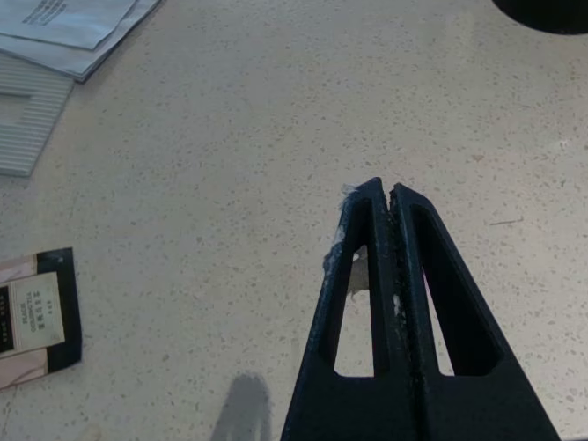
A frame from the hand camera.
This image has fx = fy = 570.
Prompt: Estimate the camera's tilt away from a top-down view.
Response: about 30 degrees

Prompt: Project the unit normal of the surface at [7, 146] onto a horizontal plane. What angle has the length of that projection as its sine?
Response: about 3 degrees

